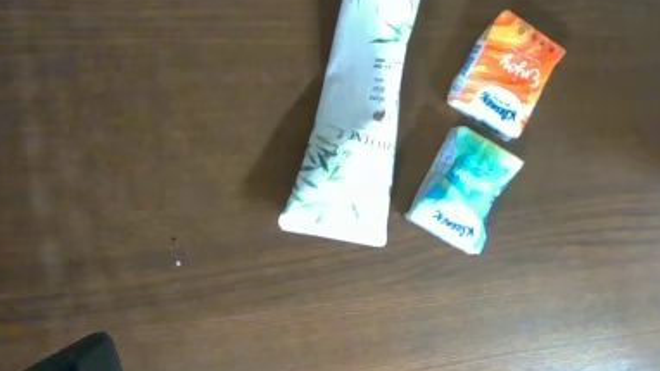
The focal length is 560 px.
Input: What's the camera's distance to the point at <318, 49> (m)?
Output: 0.385m
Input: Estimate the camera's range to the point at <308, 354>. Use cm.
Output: 38.2cm
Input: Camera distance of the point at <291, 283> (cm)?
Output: 38.2cm
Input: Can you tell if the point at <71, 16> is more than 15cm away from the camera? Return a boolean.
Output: true
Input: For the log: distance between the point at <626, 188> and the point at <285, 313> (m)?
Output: 0.267m
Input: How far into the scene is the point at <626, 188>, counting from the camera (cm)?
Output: 40.3cm
